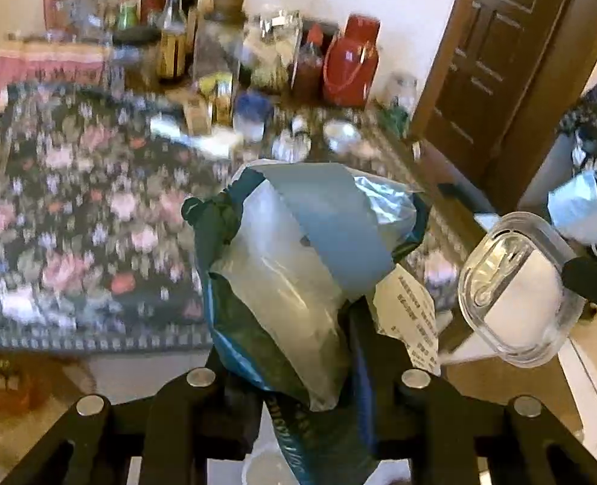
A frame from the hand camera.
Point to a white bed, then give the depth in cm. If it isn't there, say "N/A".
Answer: N/A
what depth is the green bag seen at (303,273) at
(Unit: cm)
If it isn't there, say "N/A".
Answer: 9.5
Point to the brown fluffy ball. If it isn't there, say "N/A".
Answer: N/A
